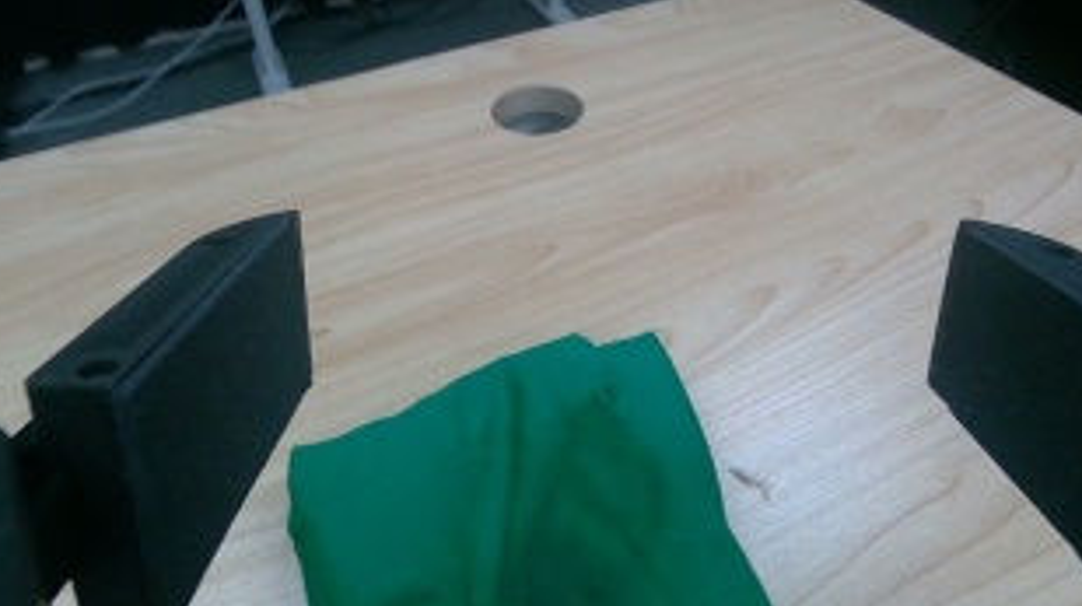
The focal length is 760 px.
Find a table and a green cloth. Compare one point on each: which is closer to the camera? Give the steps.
Table: at (537, 106), depth ≈ 41.6 cm
Green cloth: at (541, 492), depth ≈ 20.2 cm
Compare the depths: 20.2 < 41.6
Closer: green cloth
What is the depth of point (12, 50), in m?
1.824
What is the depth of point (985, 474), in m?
0.238
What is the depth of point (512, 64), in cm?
45.4
